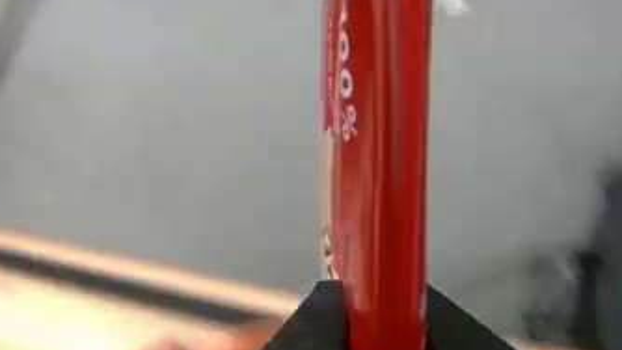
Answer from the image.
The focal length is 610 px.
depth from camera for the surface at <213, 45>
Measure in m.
Around 1.705 metres.
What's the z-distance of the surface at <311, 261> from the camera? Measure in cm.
Around 136.6 centimetres.
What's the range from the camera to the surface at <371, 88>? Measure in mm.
Around 74 millimetres.
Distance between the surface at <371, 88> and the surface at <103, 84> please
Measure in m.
Around 1.839 metres.
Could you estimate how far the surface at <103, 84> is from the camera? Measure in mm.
Around 1785 millimetres.
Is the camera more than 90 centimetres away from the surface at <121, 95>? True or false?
True.
